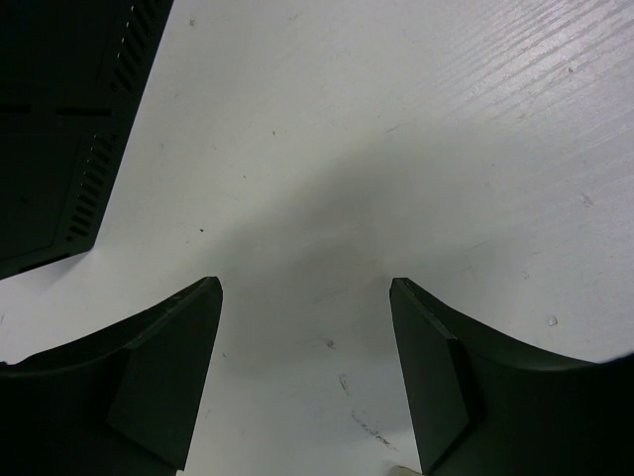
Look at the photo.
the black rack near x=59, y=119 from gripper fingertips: 0.115 metres
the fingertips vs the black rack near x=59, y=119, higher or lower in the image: lower
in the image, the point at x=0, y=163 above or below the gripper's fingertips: above
